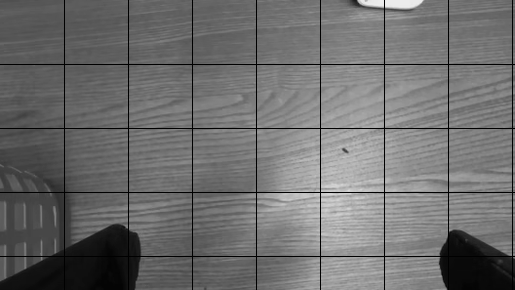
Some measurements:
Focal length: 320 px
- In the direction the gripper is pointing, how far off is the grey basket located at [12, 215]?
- 4.8 in
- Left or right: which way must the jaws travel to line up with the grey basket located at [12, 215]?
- Left
